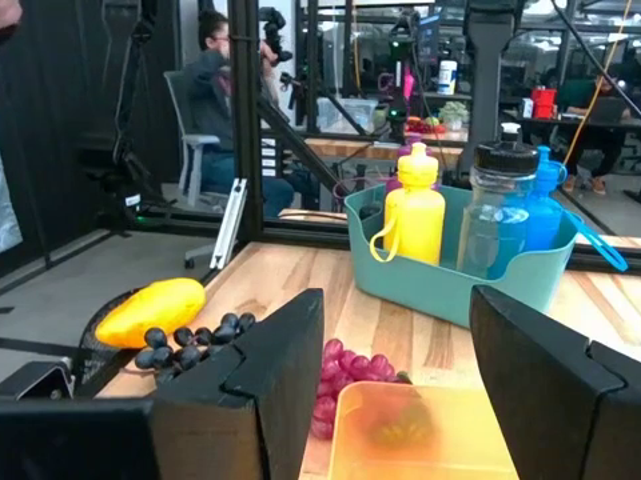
Query: What's the left-right and up-down distance between where the gripper is pointing and the orange container near (415, 432), in millimeters?
Result: right 27 mm and down 192 mm
Query: Would the yellow bottle remain out ahead of the end effector after it moves 200 mm forward? True or false?
Result: true
Query: In the left-right direction, how far is the yellow mango from the fingers, in millimeters?
Result: left 221 mm
Query: How far ahead along the tool axis is the yellow mango from the TCP, in millimeters?
Result: roughly 301 mm
Query: In order to align with the yellow bottle, should the arm translate left or right?
Result: right
